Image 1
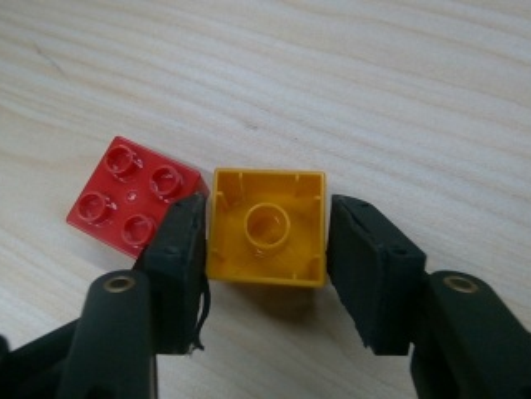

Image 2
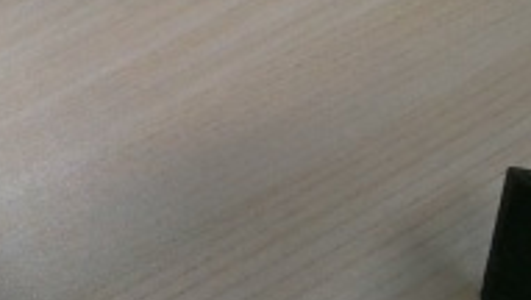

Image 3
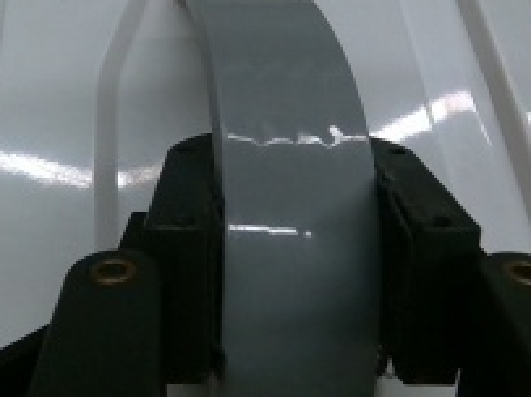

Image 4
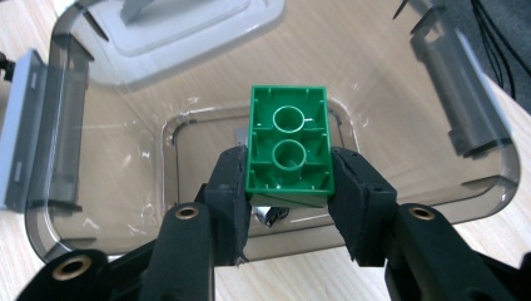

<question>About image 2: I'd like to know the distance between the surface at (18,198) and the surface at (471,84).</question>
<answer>around 9 cm</answer>
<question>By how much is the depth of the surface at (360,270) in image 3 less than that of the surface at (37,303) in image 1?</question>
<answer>4 cm</answer>
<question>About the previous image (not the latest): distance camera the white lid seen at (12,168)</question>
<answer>around 12 cm</answer>
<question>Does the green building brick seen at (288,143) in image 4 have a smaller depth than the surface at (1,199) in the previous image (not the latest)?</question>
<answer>yes</answer>
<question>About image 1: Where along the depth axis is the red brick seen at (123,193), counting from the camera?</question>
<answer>around 11 cm</answer>
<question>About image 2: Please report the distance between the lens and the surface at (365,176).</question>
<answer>around 11 cm</answer>
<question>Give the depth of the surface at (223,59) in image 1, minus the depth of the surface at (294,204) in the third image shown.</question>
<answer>7 cm</answer>
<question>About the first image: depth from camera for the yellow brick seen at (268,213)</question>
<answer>around 9 cm</answer>
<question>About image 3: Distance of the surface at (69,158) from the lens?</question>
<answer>around 12 cm</answer>
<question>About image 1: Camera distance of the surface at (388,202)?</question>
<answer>around 13 cm</answer>
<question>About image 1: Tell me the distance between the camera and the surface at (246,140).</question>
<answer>around 13 cm</answer>
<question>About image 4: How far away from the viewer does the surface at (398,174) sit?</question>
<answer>around 27 cm</answer>
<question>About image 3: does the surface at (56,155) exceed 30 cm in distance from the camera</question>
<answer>no</answer>
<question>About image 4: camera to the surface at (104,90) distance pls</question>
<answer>around 18 cm</answer>
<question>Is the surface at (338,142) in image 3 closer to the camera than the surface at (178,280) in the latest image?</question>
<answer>no</answer>
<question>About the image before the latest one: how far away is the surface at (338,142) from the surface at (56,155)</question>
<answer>around 7 cm</answer>
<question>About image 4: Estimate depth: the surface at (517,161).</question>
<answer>around 14 cm</answer>
